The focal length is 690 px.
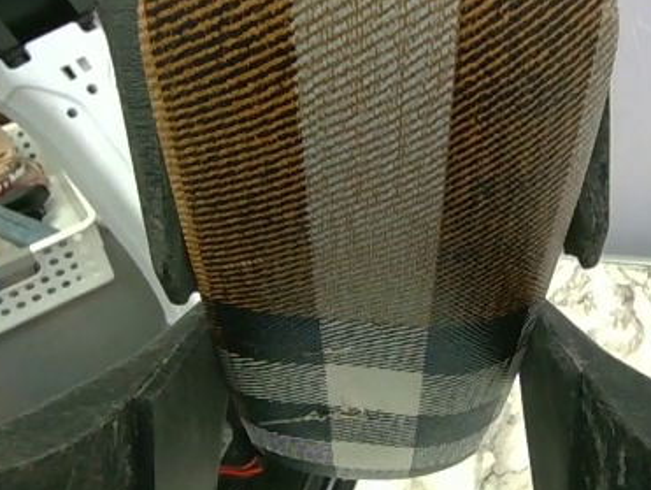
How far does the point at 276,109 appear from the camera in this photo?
0.09 metres

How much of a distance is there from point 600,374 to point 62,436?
69 mm

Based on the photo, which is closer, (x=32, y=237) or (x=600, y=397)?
(x=600, y=397)

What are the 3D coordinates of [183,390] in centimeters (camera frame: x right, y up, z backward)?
(-2.0, -2.1, -10.4)

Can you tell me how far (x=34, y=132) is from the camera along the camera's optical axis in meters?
0.41

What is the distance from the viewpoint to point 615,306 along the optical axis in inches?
22.59

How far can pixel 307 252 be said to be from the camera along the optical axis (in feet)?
0.33

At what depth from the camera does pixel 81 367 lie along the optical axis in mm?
660

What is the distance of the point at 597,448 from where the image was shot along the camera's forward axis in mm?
76

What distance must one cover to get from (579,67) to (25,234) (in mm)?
715

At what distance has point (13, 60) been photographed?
0.38 meters

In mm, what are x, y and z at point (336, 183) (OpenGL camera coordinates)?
(2, 8, -92)

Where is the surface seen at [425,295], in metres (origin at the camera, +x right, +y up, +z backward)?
(0.015, -0.008, -0.105)

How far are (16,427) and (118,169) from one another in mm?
332

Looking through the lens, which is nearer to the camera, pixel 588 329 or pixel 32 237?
pixel 588 329

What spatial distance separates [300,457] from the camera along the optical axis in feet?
0.45

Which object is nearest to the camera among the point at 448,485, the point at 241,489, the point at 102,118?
the point at 102,118

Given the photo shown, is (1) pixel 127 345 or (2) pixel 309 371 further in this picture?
(1) pixel 127 345

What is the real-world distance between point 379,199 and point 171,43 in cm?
3.3

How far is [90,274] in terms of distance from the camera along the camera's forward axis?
73.6 centimetres

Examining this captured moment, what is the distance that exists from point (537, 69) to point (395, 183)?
0.02 m

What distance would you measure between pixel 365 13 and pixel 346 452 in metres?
0.09

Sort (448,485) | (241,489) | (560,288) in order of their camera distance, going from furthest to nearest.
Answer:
(560,288) → (241,489) → (448,485)
